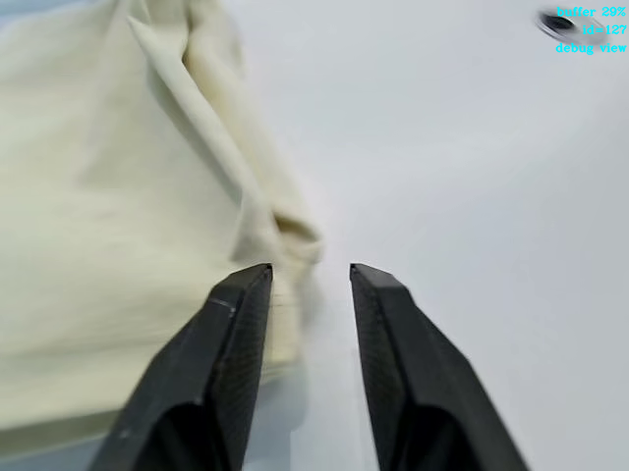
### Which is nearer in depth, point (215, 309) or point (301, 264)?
The nearer one is point (215, 309).

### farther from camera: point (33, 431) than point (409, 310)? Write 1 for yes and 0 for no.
1

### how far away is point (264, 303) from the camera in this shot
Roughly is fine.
Roughly 87 millimeters from the viewpoint.

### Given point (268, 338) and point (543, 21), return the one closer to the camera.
Point (268, 338) is closer.

